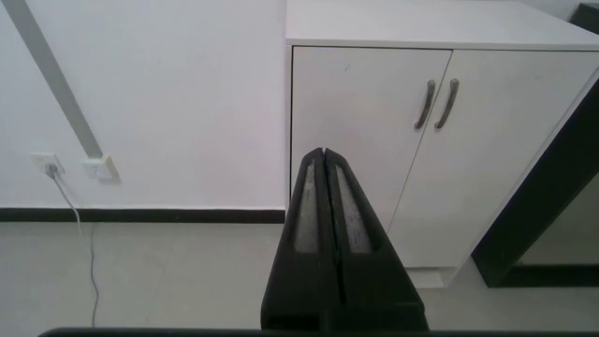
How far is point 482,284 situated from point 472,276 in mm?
33

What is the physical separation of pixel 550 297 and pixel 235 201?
1.004 meters

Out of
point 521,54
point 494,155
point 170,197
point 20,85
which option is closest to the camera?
point 521,54

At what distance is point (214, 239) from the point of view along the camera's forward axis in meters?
1.005

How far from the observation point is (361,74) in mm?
439

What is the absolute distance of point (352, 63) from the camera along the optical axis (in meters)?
0.427

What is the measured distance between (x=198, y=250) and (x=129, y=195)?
27.8 cm

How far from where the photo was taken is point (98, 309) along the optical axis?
84.7cm

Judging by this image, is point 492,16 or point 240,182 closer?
point 492,16

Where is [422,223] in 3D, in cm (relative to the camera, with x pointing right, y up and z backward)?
(27.9, -11.7, -69.1)

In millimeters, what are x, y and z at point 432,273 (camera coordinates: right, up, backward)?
(405, -309, -923)

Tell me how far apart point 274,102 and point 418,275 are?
65.6cm

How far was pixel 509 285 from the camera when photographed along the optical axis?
926mm

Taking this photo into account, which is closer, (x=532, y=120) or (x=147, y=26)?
(x=532, y=120)

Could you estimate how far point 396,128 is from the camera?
0.510m

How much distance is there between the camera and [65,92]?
0.721 m

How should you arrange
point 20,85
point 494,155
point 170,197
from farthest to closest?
point 170,197 → point 20,85 → point 494,155

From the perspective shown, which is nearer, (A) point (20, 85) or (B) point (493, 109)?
(B) point (493, 109)

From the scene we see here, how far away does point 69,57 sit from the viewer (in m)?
0.676

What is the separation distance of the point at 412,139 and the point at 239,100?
425mm

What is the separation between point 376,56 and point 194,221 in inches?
32.74

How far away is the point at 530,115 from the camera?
0.506 metres

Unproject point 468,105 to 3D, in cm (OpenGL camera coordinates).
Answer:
(27.1, 10.6, -48.7)
